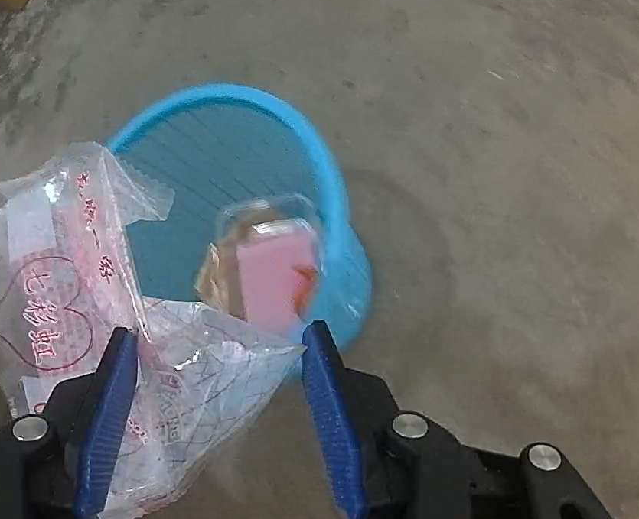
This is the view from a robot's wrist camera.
blue basket in frame - Yes.
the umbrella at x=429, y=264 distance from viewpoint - No umbrella in this image.
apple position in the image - Not in view.
d(pixel x=580, y=224, pixel x=45, y=50) - 105.7 centimeters.
